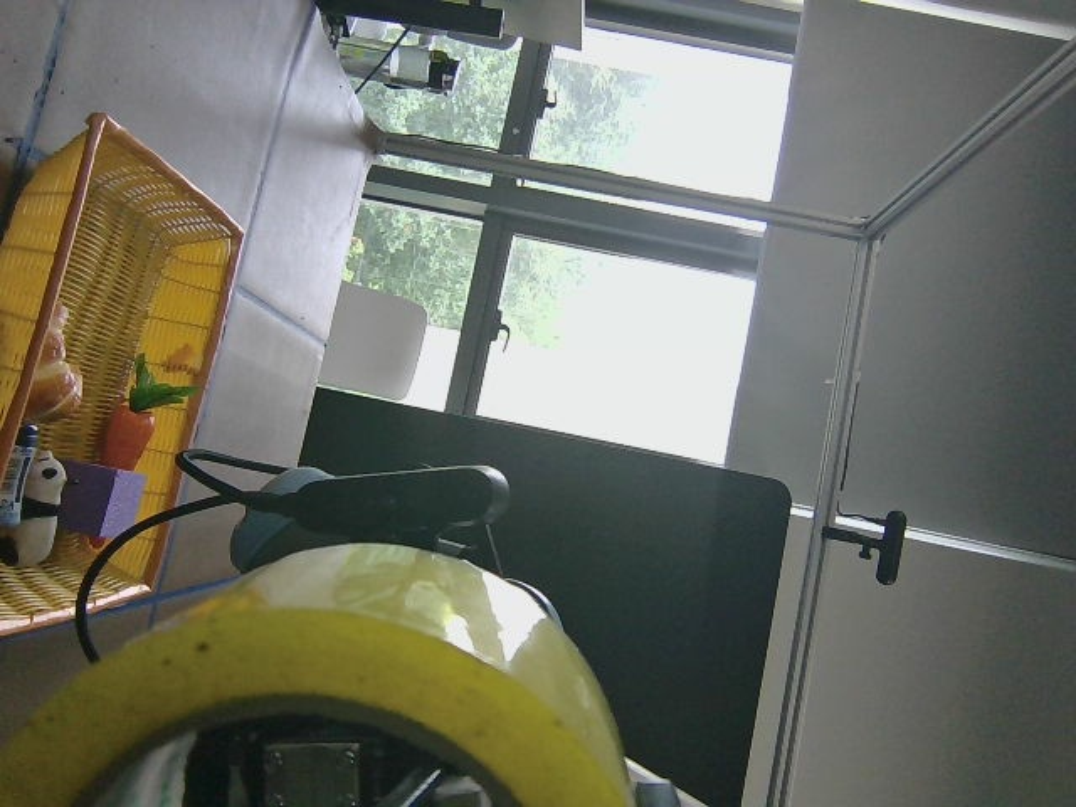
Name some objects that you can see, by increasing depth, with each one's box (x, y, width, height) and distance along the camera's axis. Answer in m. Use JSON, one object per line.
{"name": "small blue bottle", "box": [0, 424, 39, 104], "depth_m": 0.588}
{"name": "panda toy", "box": [0, 451, 67, 116], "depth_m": 0.625}
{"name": "purple block", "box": [59, 459, 87, 79], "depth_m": 0.693}
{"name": "yellow wicker basket", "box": [0, 113, 242, 521], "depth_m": 0.780}

